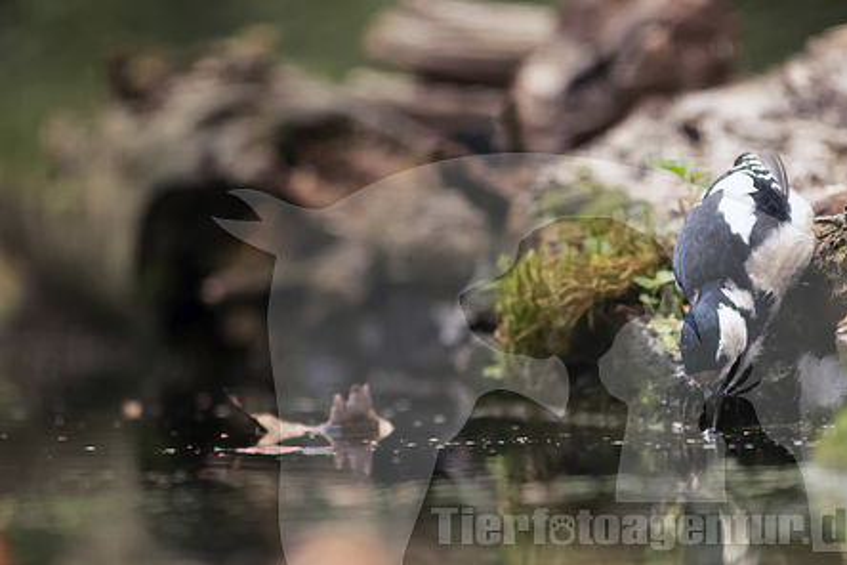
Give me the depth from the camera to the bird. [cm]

88.8 cm

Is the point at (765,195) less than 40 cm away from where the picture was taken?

no

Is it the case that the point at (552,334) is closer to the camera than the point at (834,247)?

no

